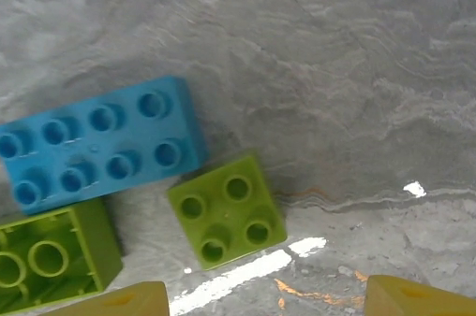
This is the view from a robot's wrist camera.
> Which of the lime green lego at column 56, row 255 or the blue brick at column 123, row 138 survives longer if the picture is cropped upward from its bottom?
the blue brick
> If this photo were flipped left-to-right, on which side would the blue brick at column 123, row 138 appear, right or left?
right
